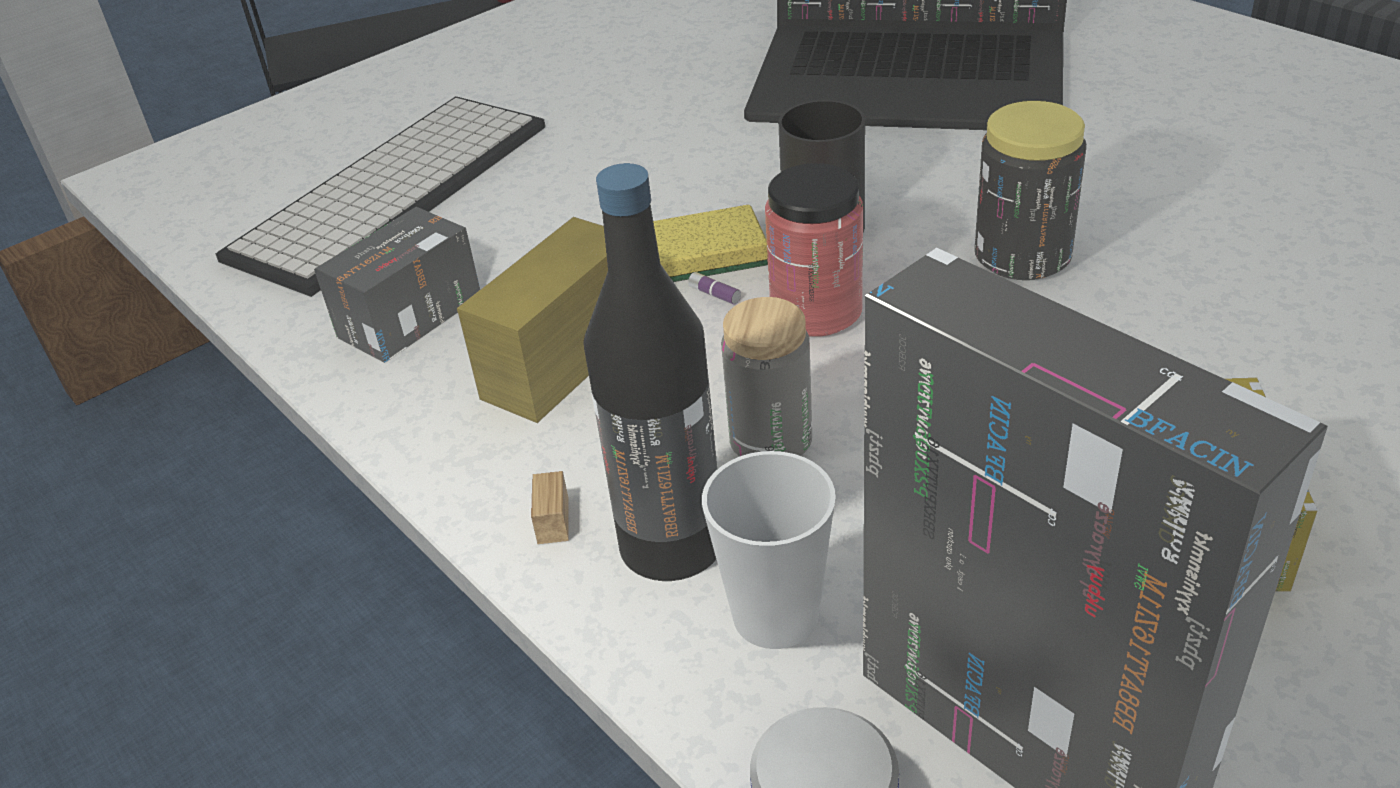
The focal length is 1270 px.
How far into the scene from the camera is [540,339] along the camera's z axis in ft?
3.267

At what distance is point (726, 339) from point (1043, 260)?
34.9 cm

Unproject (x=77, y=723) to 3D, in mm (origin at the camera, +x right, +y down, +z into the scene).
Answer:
(-803, 425, 1640)

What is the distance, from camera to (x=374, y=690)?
64.69 inches

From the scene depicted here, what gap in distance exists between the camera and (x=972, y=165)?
1.281m

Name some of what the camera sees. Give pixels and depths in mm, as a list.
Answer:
- bottle (649,392): 777 mm
- battery (714,288): 1132 mm

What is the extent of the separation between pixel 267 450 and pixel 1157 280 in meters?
1.435

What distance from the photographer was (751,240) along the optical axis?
1.163m

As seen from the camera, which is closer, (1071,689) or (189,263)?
(1071,689)

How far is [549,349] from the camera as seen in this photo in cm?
101.0

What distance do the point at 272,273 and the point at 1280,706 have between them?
0.925 metres

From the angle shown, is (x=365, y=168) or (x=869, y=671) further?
(x=365, y=168)

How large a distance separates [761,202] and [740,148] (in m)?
0.112

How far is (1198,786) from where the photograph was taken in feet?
2.186

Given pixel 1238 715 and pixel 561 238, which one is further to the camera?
pixel 561 238

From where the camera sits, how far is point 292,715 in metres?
1.623

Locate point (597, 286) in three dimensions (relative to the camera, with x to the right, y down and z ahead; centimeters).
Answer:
(-8.4, -8.8, 103.9)

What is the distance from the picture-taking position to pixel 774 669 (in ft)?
2.697
